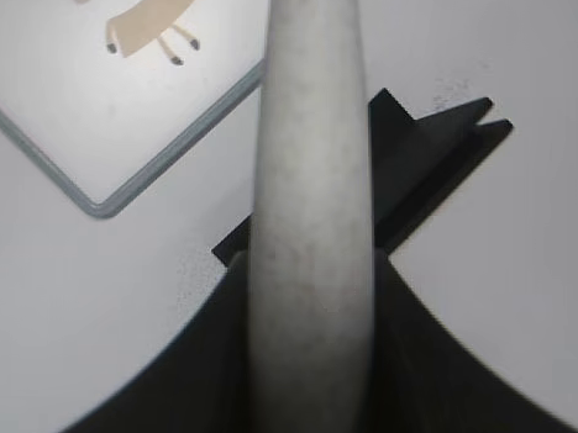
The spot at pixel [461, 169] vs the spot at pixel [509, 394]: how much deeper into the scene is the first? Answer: about 20 cm
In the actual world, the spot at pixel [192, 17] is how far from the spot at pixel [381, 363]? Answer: about 33 cm
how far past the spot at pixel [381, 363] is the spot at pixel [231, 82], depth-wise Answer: about 30 cm
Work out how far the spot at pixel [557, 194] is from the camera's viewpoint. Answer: about 41 cm
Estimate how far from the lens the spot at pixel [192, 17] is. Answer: about 38 cm
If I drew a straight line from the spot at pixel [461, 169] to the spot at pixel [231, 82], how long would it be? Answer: about 17 cm
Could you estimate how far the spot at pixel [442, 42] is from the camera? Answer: about 40 cm
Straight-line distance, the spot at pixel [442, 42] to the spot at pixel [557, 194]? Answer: about 13 cm
